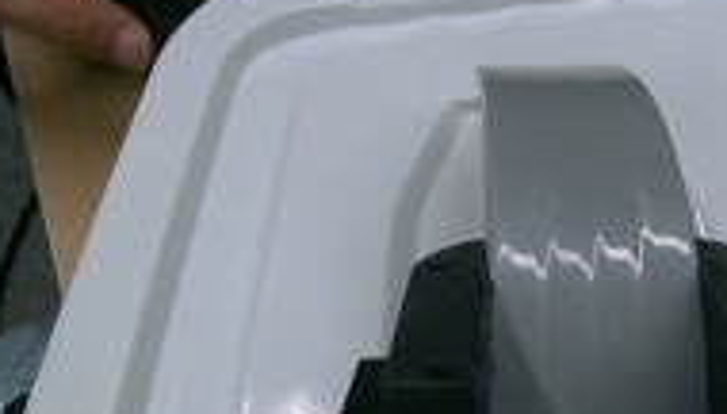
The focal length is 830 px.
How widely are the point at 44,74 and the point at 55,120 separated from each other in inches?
1.18

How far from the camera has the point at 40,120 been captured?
387 mm

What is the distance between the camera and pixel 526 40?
263mm

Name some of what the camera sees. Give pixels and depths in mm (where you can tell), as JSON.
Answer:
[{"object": "lid", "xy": [262, 216], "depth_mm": 234}, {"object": "grey handle", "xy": [575, 155]}]

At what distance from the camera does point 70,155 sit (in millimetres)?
373

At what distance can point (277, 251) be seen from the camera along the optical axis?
226 millimetres

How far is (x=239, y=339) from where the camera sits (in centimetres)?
21.2

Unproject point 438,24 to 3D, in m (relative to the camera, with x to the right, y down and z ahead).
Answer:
(0.025, -0.059, 0.274)

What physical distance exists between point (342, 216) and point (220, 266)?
34 millimetres

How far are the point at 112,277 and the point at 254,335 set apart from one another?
1.62 inches

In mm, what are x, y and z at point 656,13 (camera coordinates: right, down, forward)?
(93, -62, 257)

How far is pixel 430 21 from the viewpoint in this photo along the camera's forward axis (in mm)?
275

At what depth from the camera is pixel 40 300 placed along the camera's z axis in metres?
1.098

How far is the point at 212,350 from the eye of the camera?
0.212 m
